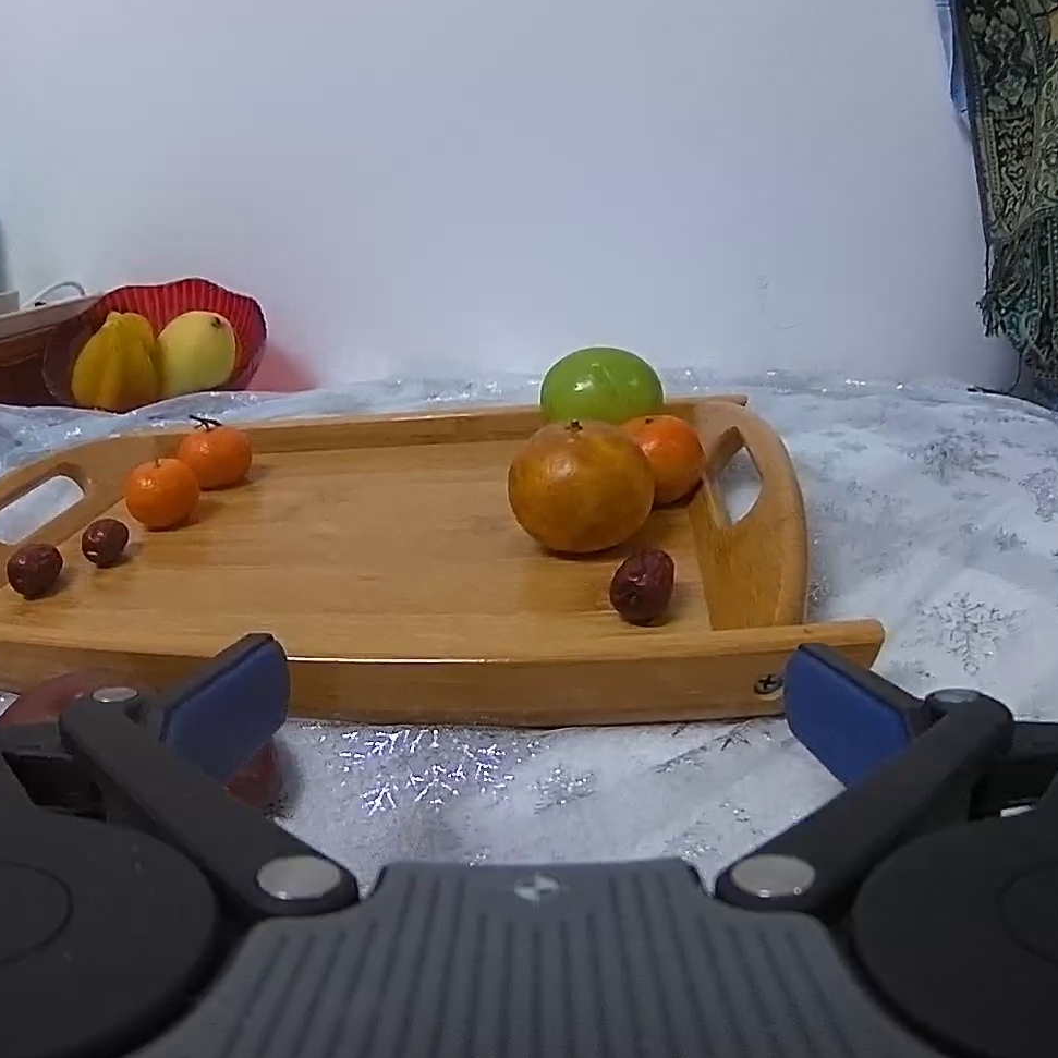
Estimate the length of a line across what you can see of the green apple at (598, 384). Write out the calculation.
Real span ≈ 5.5 cm
Opposite edges: (543, 382), (662, 387)
Span in pixels = √((662 - 543)² + (387 - 382)²) = 119 px
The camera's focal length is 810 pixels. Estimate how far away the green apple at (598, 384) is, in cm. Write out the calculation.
Distance from the camera = focal length × real span / span in pixels = 810 × 5.5 / 119 = 37.4 cm
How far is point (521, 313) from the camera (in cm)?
79.0
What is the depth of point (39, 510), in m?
0.377
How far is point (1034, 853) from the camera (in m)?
0.054
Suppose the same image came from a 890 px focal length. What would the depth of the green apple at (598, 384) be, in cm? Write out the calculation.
Distance from the camera = focal length × real span / span in pixels = 890 × 5.5 / 119 = 41.1 cm
